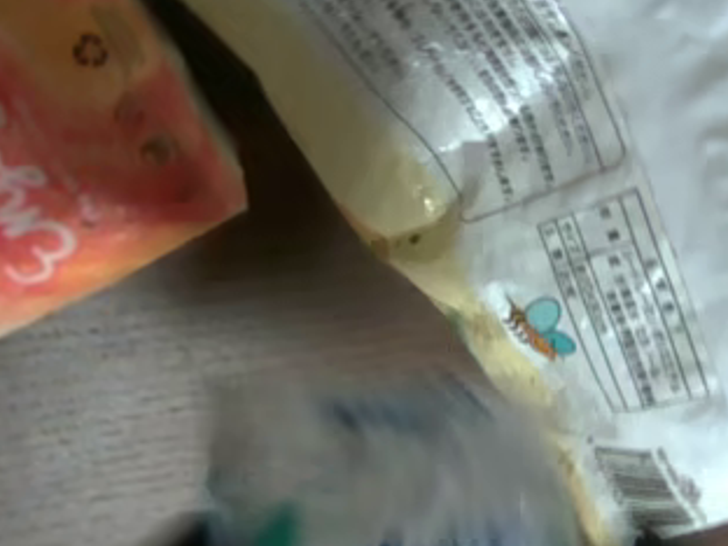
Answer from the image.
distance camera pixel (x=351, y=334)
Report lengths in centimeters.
19.1 centimeters.
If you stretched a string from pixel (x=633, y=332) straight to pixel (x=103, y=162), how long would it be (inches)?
3.8 inches.
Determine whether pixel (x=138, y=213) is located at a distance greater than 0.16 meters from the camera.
No.
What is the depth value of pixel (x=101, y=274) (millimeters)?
130 millimeters.
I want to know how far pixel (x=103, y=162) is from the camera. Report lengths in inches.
4.8 inches.
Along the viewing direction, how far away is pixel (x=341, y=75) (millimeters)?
126 millimeters.
